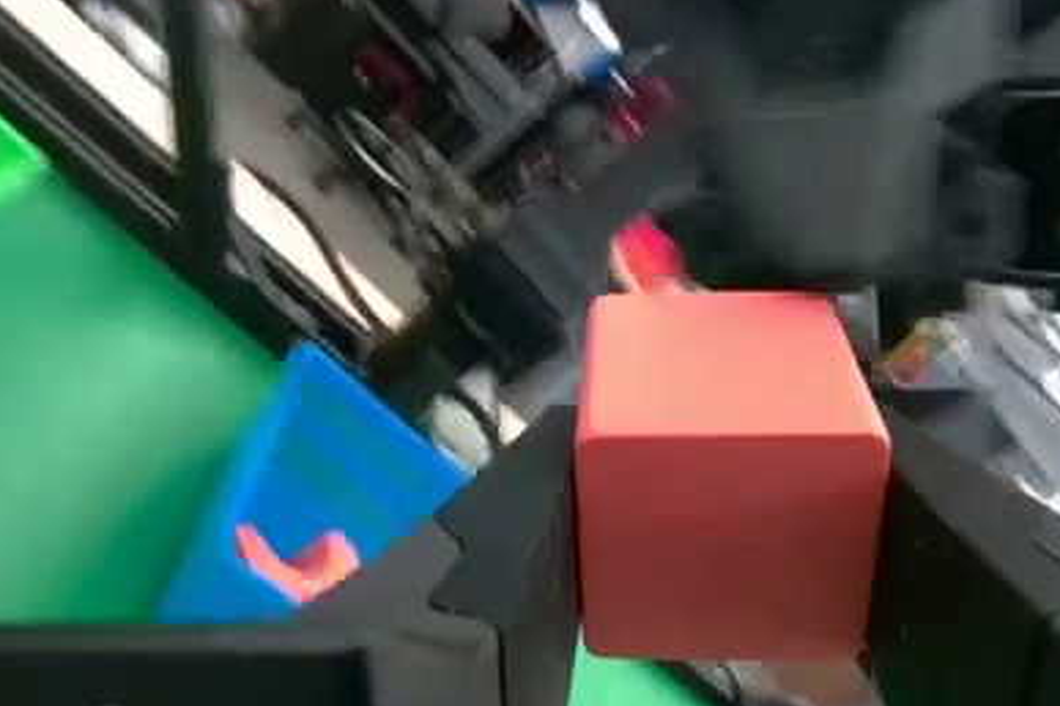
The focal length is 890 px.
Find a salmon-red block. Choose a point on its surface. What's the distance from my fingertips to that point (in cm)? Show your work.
Where the fingertips would meet: pixel (695, 442), depth ≈ 10.9 cm
Salmon-red block: pixel (729, 472), depth ≈ 8.4 cm
Forward = object depth − fingertip depth = 8.4 − 10.9 = -2.5 cm
Right of the fingertips ≈ 0.1 cm
Down from the fingertips ≈ -0.1 cm
Total distance = √(forward² + right² + down²) = √((-2.5)² + 0.1² + (-0.1)²) = 2.5 cm
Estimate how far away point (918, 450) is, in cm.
8.9
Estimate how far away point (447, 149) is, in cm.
347.1
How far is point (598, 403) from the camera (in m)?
0.089
